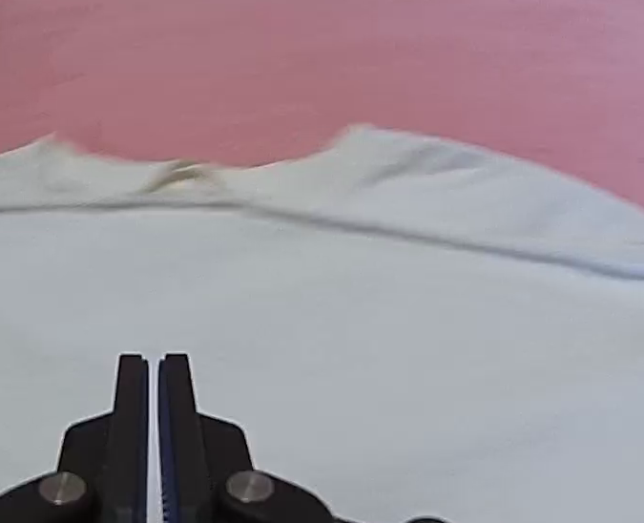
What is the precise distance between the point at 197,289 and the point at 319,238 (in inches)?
2.15

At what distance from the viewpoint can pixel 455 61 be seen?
313 mm

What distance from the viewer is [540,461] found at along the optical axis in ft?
0.614

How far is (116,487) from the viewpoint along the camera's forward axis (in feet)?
0.257

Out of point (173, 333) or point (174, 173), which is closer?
point (173, 333)

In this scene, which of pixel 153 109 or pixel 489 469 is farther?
pixel 153 109

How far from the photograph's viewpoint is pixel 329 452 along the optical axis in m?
0.195

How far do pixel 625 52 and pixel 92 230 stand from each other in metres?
0.316

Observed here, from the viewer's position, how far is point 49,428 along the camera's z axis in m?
0.205

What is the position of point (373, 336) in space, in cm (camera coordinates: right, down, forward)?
(2.0, 2.8, 21.9)

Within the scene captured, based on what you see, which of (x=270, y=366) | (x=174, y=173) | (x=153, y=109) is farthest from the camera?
(x=153, y=109)

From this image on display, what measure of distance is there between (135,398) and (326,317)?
12.9 centimetres

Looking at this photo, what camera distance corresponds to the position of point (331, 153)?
0.911 ft

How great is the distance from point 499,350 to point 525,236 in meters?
0.053

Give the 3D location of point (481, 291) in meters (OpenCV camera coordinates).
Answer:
(0.063, 0.012, 0.226)

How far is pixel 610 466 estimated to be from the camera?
7.19 inches

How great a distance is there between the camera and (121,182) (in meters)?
0.276

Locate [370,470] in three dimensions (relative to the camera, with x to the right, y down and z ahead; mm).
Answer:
(19, 70, 191)

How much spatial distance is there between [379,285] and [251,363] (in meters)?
0.058

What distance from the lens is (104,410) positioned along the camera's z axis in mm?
209

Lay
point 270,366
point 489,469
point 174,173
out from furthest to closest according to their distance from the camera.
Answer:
1. point 174,173
2. point 270,366
3. point 489,469

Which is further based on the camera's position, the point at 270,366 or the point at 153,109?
the point at 153,109

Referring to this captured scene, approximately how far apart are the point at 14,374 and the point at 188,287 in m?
0.083
